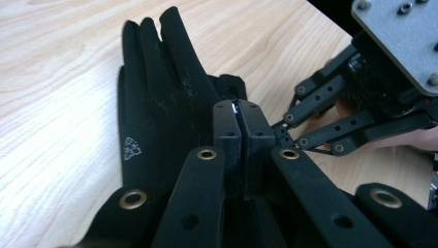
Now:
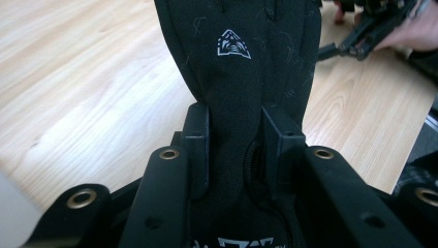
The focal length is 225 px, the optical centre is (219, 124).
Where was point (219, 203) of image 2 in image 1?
moved
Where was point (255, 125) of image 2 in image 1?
moved
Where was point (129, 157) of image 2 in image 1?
out of view
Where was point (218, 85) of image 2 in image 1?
moved
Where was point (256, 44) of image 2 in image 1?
moved
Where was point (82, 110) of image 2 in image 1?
out of view
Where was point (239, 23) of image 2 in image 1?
moved
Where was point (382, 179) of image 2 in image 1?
out of view
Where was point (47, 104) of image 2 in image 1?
out of view
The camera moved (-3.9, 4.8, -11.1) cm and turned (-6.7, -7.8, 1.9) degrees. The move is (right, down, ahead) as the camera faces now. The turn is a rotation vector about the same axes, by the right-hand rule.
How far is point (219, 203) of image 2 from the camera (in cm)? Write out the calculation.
Match in image 1: it moved, so can't triangulate
Depth by eye: about 9.2 cm
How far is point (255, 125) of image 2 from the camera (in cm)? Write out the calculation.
Match in image 1: it moved, so can't triangulate
Depth by eye: about 9.9 cm
